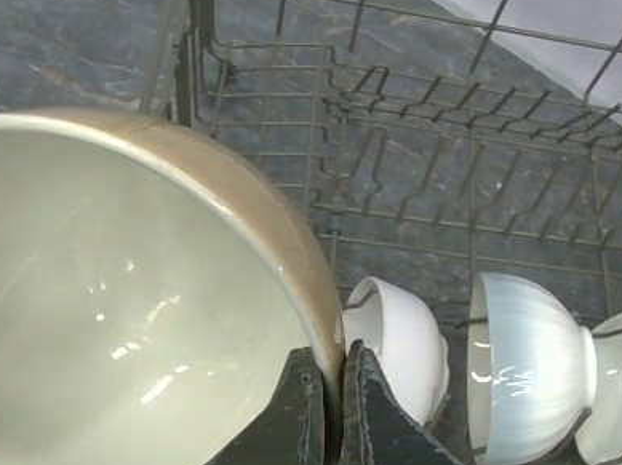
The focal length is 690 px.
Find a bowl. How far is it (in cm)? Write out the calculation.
Pixel: (530, 347)
Edges: (531, 282), (531, 461)
Apparent span = 461 - 282 = 179 px
Physical span ≈ 10.1 cm
Depth = focal length × physical span / apparent span = 690 × 10.1 / 179 = 38.9 cm
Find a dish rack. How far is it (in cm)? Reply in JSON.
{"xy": [614, 187], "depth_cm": 61.7}
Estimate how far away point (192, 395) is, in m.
0.193
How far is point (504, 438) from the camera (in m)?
0.377
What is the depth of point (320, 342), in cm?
12.7
